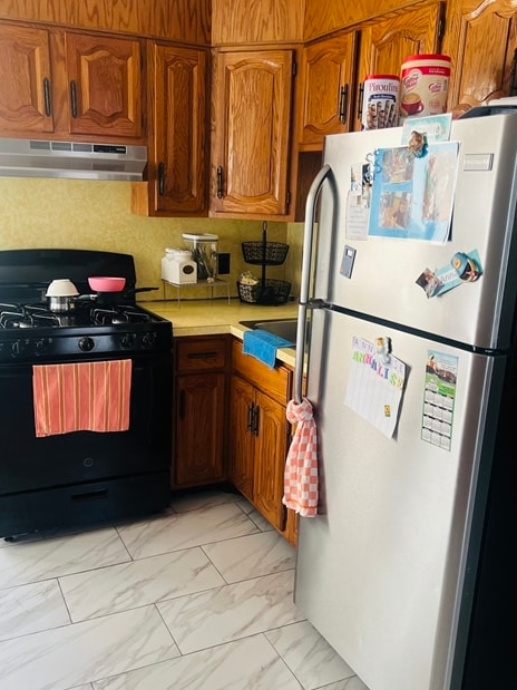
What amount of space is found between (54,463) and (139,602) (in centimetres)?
71

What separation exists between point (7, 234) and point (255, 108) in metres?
1.34

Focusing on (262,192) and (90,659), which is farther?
(262,192)

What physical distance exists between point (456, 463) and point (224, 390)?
1705 millimetres

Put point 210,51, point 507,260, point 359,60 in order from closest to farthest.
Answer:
point 507,260 < point 359,60 < point 210,51

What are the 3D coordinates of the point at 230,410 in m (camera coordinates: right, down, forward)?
(-0.14, 0.32, 3.13)

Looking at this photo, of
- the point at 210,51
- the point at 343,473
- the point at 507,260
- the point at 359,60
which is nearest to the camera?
the point at 507,260

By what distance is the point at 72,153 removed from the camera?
2824 millimetres

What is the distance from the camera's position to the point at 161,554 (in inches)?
107

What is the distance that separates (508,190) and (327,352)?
765 millimetres

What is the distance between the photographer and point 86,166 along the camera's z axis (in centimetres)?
287

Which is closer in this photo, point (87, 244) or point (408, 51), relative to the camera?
point (408, 51)

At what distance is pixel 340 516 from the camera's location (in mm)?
1987

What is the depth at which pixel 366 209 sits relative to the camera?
178cm

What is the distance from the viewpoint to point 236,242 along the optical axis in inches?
143

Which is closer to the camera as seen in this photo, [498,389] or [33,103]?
[498,389]

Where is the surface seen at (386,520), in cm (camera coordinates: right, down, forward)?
(35, 48, 178)

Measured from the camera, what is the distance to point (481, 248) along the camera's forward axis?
4.68 ft

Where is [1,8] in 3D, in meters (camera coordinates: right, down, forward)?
(-1.04, -1.36, 2.64)

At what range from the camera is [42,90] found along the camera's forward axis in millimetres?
2757

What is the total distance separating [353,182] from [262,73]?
1.40 m

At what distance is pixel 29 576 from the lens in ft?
8.26

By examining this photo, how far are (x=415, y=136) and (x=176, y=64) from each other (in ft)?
5.79
